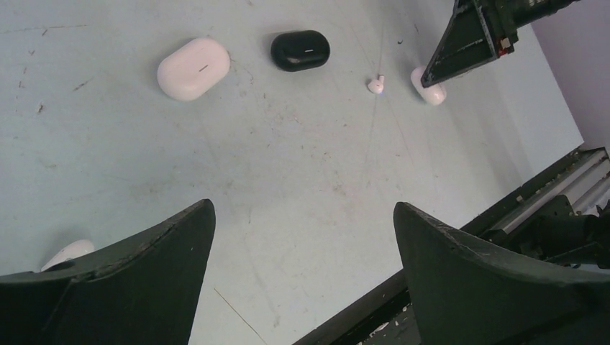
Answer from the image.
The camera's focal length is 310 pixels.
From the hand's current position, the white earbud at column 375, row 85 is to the right.
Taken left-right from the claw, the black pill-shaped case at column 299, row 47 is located 0.004 m to the left.
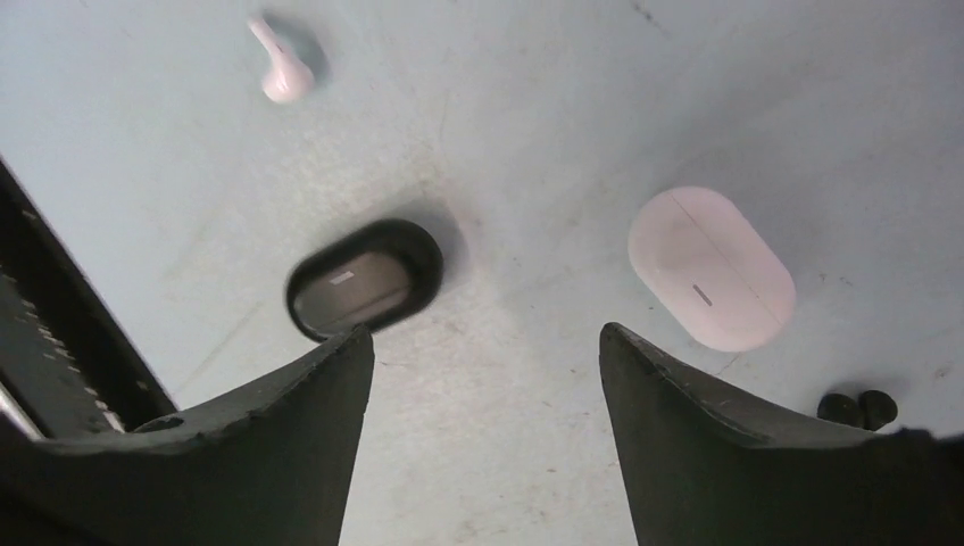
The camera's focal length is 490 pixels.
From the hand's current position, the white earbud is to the left.
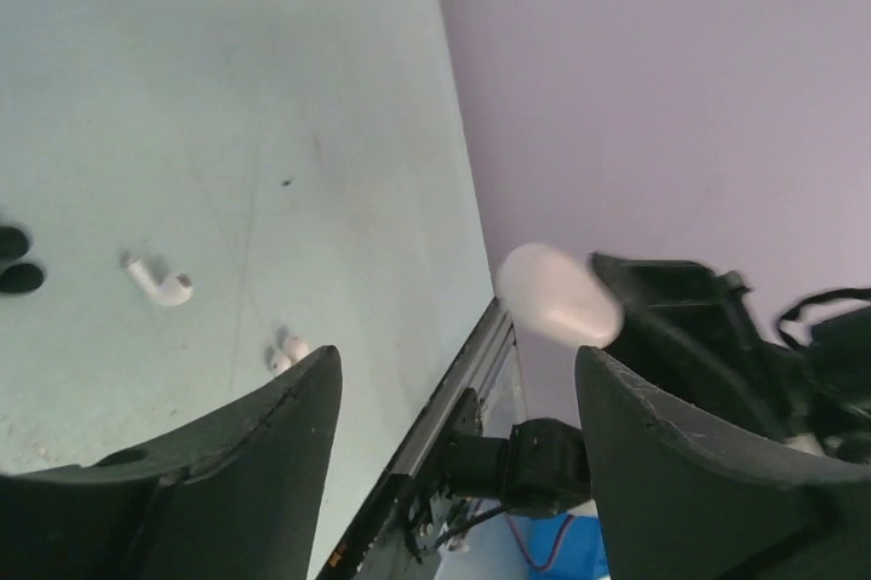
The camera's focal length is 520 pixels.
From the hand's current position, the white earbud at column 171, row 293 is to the left.
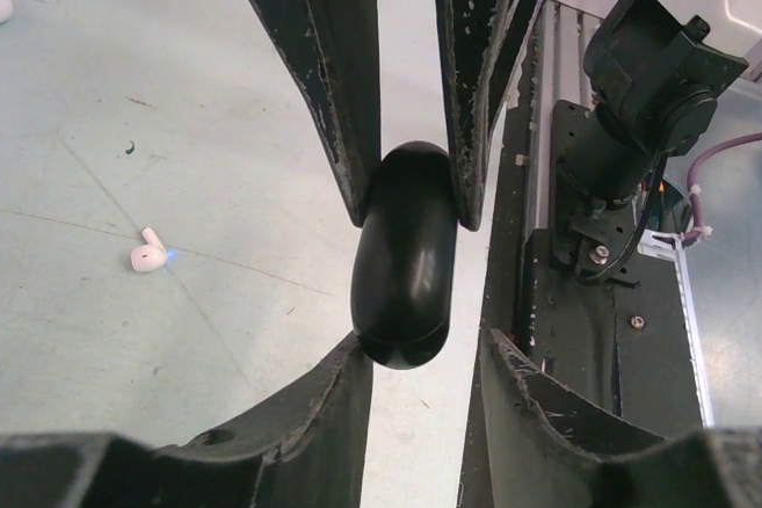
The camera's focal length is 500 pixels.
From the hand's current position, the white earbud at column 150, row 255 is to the left.
